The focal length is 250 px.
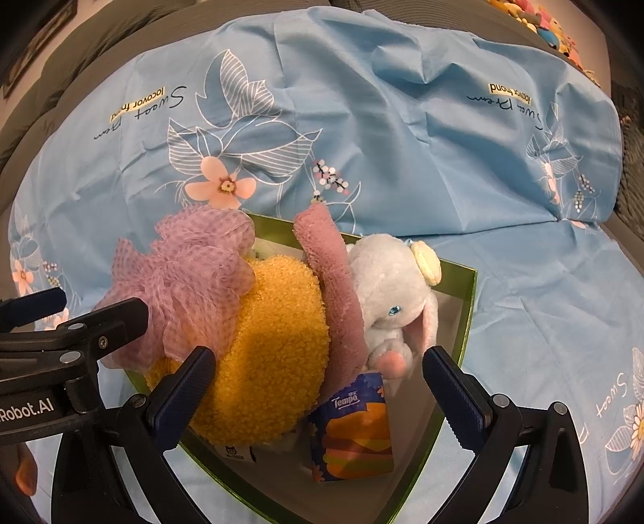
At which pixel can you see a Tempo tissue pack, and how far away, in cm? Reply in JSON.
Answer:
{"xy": [354, 431], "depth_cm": 13.3}

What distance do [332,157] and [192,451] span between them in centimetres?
30.6

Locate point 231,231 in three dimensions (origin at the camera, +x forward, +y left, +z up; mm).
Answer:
(132, 50, 25)

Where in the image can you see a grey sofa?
(60, 68)

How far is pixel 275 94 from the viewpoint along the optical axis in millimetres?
212

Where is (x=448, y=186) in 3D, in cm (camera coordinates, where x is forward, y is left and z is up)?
(29.6, -17.9, 12.4)

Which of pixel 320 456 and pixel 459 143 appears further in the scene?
pixel 459 143

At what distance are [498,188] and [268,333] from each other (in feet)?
1.343

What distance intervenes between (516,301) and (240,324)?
0.928 ft

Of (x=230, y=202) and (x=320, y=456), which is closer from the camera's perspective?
(x=320, y=456)

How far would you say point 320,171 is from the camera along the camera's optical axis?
27.8 cm

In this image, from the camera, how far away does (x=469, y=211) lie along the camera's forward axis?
0.303 meters

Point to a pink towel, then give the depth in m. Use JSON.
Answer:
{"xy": [333, 290], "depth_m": 0.127}

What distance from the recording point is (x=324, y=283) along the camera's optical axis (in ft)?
0.432

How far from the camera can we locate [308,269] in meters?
0.136

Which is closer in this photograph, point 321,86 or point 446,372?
point 446,372

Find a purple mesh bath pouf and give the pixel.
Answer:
[188, 277]

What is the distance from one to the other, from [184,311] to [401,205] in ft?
0.882

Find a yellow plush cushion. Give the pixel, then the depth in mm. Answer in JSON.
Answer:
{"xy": [273, 355], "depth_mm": 109}

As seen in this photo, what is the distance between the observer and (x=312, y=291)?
0.411 feet

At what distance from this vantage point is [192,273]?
113 mm

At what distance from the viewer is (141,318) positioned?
0.310ft

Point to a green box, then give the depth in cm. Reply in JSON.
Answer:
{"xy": [469, 306], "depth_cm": 14.7}
